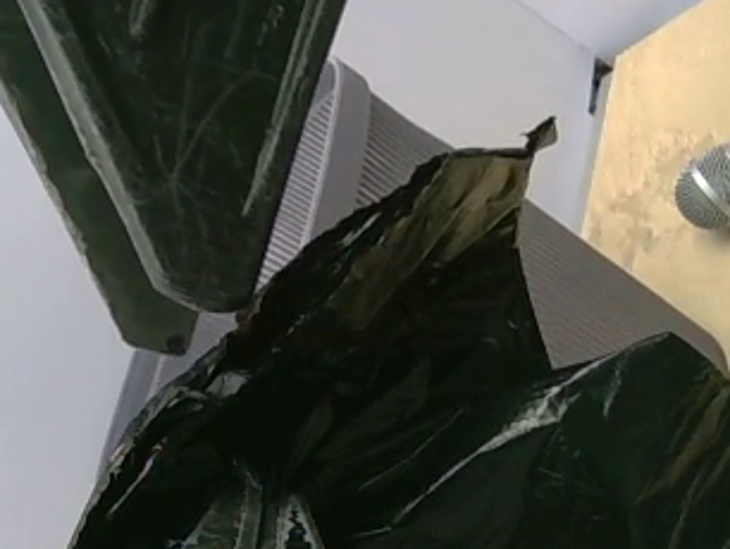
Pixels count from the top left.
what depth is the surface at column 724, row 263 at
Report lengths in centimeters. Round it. The surface at column 724, row 263 sits 62 cm from the camera.
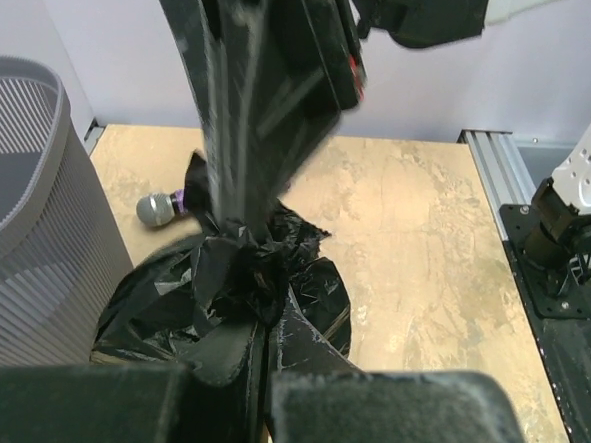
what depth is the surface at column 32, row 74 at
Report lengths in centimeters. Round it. The surface at column 32, row 74 sits 35 cm from the camera.
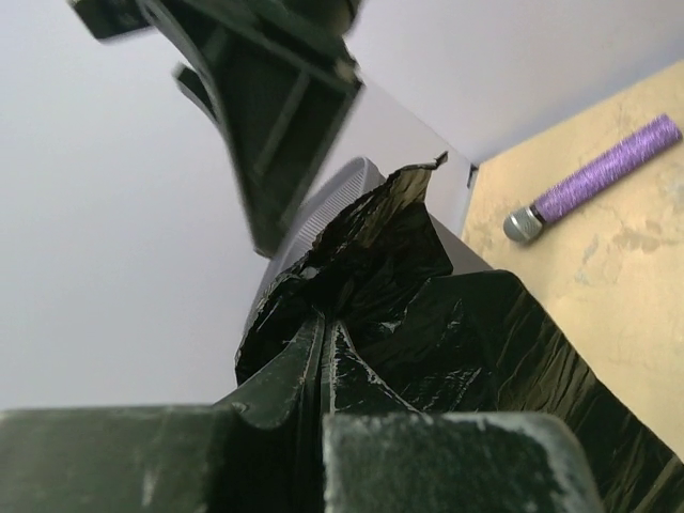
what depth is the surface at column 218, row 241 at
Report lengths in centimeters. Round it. The surface at column 218, row 241 sits 61 cm from the camera.
